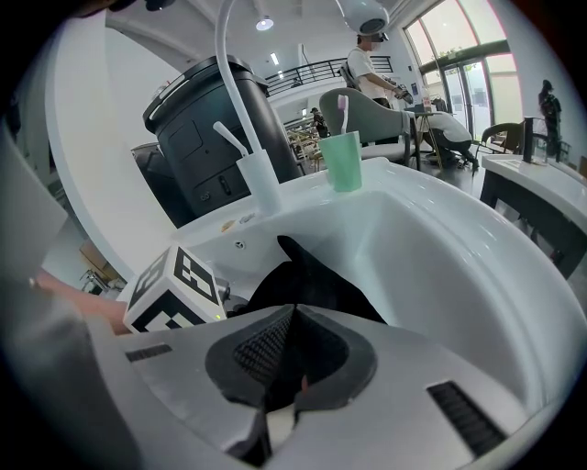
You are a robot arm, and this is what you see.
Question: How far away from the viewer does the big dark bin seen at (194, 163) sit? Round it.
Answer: The distance from the camera to the big dark bin seen at (194, 163) is 46 cm.

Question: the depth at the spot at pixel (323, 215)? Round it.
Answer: Seen from the camera, the spot at pixel (323, 215) lies at a depth of 23 cm.

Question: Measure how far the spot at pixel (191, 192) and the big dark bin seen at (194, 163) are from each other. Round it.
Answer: Measured point to point, the spot at pixel (191, 192) and the big dark bin seen at (194, 163) are 14 cm apart.

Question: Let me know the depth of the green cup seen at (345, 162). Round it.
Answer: The distance from the camera to the green cup seen at (345, 162) is 19 cm.

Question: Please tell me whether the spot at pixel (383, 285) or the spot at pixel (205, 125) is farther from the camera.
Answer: As for the spot at pixel (383, 285) and the spot at pixel (205, 125), the farther away is the spot at pixel (205, 125).

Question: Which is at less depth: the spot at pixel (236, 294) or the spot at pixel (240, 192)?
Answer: Comparing the spot at pixel (236, 294) with the spot at pixel (240, 192), the nearer to the camera is the spot at pixel (236, 294).

